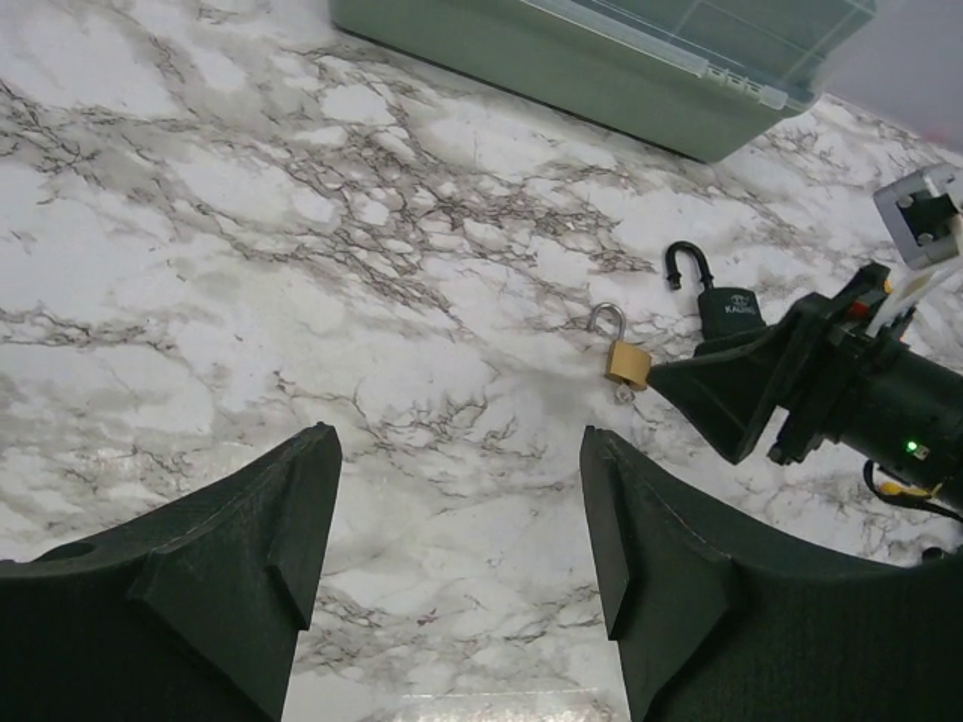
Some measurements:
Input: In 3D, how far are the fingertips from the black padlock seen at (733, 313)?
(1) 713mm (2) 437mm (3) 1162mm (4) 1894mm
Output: (2) 437mm
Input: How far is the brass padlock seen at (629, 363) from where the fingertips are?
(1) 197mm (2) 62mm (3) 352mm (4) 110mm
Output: (3) 352mm
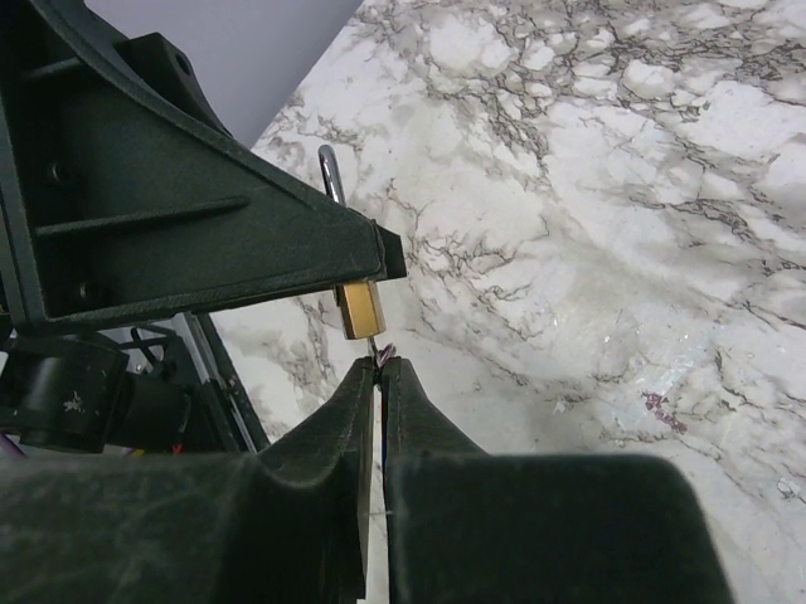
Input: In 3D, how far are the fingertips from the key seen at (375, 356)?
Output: 9mm.
